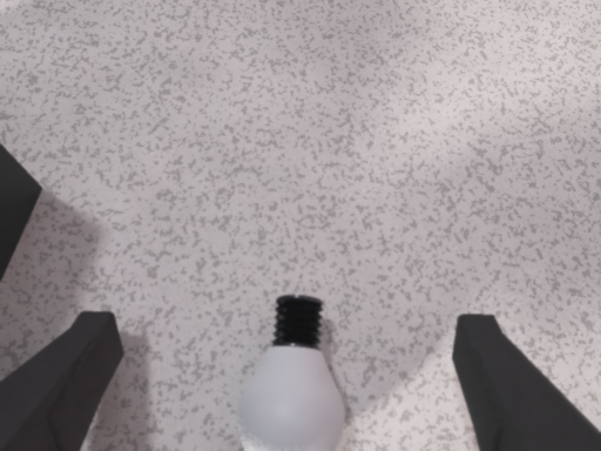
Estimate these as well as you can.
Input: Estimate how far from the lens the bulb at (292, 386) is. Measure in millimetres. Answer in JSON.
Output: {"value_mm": 105}
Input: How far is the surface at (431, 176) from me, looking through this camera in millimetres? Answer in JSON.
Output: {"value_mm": 151}
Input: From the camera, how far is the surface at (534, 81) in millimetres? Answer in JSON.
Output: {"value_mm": 166}
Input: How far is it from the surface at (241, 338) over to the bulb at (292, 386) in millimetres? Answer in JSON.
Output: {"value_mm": 29}
